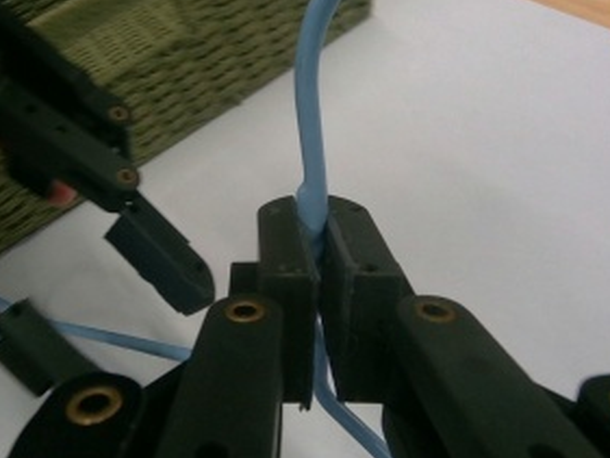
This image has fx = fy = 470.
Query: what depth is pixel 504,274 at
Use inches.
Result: The camera is 9.7 inches from pixel 504,274.
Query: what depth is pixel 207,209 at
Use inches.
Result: The camera is 12.0 inches from pixel 207,209.
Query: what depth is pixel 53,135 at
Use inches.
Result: The camera is 5.3 inches from pixel 53,135.
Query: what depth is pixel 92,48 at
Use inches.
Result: The camera is 10.7 inches from pixel 92,48.
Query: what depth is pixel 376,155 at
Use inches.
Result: The camera is 11.9 inches from pixel 376,155.
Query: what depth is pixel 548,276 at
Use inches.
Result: The camera is 9.5 inches from pixel 548,276.
